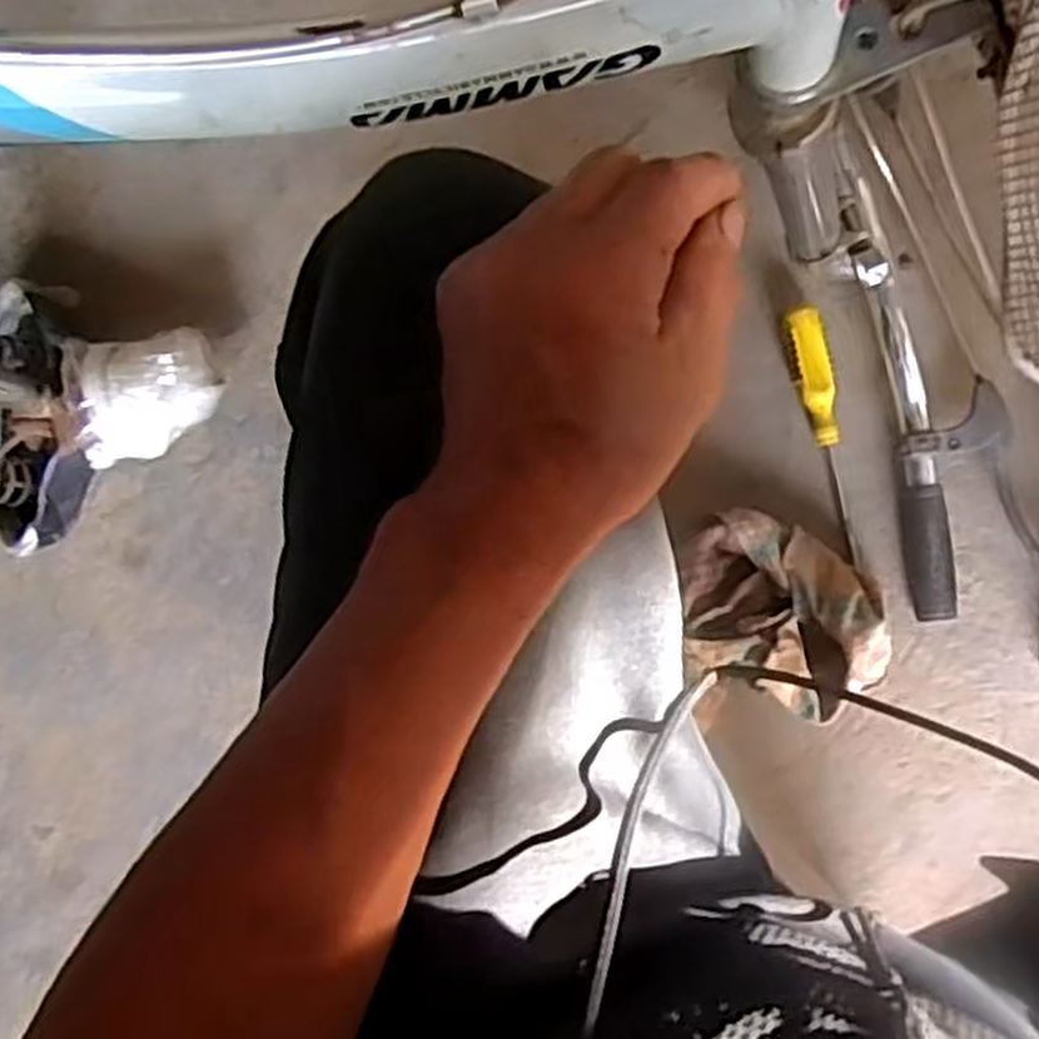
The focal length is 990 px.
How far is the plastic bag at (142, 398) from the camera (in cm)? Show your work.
Opposite edges: (62, 383), (224, 384)
Physical span ≈ 12.0 cm
Span in pixels = √((224 - 62)² + (384 - 383)²) = 162 px
Depth = focal length × physical span / span in pixels = 990 × 12.0 / 162 = 73.3 cm
